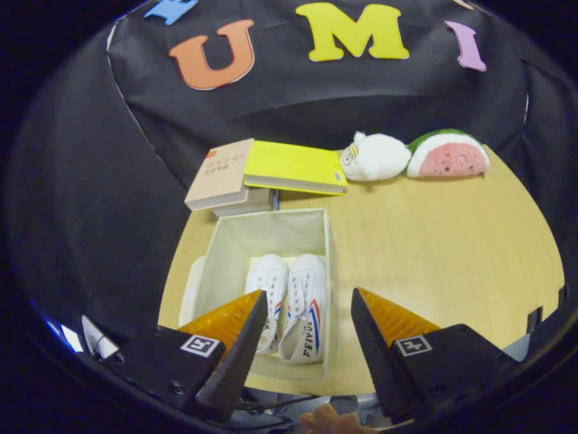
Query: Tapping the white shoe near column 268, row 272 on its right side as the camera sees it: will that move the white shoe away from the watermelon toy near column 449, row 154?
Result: yes
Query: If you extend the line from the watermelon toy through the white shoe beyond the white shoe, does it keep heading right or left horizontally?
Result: left
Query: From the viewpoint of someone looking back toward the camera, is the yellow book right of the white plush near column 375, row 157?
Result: yes
